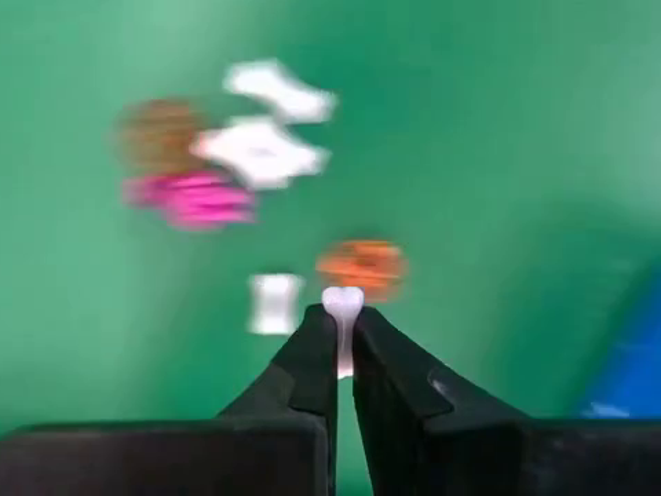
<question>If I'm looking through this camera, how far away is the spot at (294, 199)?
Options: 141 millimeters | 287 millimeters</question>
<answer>141 millimeters</answer>
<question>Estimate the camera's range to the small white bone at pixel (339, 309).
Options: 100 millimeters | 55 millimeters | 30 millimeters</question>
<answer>100 millimeters</answer>
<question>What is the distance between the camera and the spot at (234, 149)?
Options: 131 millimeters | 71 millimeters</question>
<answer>131 millimeters</answer>
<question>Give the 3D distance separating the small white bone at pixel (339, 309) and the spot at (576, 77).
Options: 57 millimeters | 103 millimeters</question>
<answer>103 millimeters</answer>
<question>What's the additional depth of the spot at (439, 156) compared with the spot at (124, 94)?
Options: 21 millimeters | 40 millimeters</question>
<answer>21 millimeters</answer>
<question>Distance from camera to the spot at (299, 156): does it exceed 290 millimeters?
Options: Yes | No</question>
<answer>No</answer>
